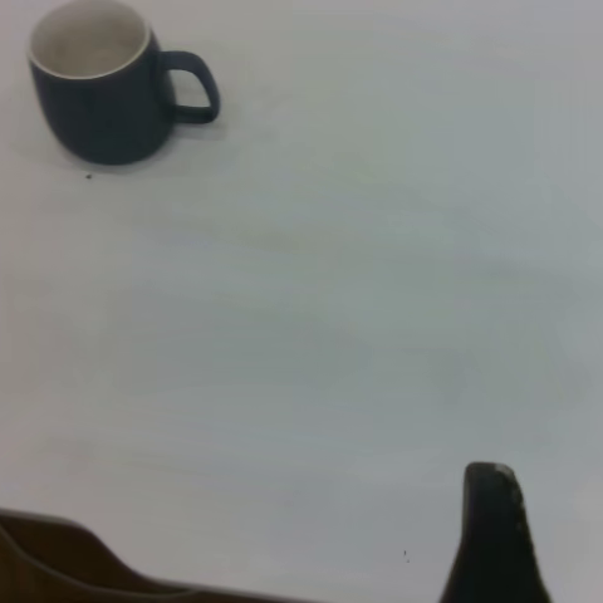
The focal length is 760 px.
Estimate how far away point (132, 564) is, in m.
0.446
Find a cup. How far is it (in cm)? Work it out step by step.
Location: (101, 68)
Edges: (44, 114), (161, 50)
Size in pixels = √((161 − 44)² + (114 − 50)²) = 133 px
Actual size ≈ 9.7 cm
Distance from the camera = focal length × actual size / size in pixels = 760 × 9.7 / 133 = 55.4 cm
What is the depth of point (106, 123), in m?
0.534
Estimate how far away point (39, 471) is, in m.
0.470
